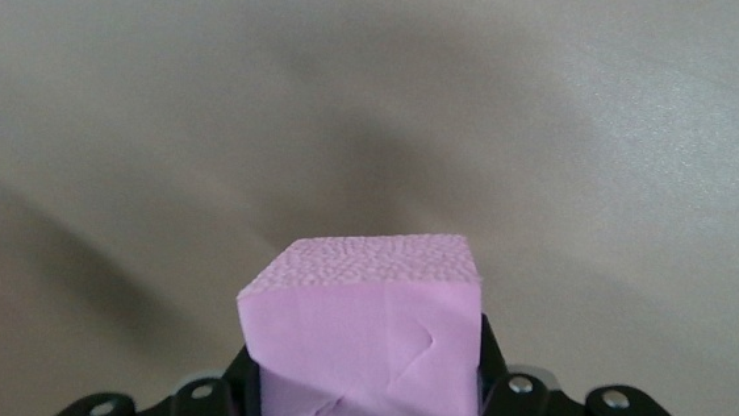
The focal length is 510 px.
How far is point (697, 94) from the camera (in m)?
0.232
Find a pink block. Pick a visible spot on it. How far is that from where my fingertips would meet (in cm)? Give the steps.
Where the fingertips would meet: pixel (375, 334), depth ≈ 16.4 cm
Pink block: pixel (360, 325), depth ≈ 12.3 cm
Forward = object depth − fingertip depth = 12.3 − 16.4 = -4.1 cm
Right of the fingertips ≈ -0.1 cm
Down from the fingertips ≈ -1.7 cm
Straight-line distance = √(forward² + right² + down²) = √((-4.1)² + (-0.1)² + (-1.7)²) = 4.4 cm
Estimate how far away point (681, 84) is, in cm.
23.3
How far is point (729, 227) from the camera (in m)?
0.238
